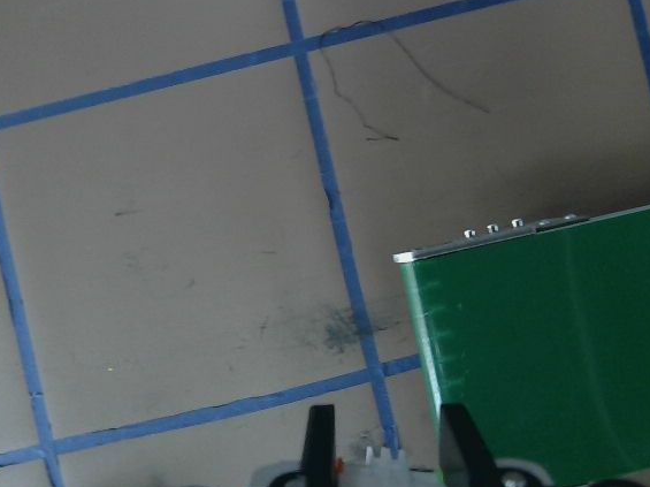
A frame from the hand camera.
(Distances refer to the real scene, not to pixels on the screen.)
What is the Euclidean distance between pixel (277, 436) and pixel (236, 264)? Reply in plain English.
~12.8 cm
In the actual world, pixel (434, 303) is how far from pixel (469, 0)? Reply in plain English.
Estimated: 22.4 cm.
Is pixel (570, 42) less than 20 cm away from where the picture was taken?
no
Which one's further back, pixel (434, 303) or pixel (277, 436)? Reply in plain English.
The more distant is pixel (277, 436).
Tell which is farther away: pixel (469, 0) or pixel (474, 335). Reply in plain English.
Pixel (469, 0) lies farther out.
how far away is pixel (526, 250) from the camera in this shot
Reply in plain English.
The depth is 30.7 cm.
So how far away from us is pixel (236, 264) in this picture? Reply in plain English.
About 38.6 cm.
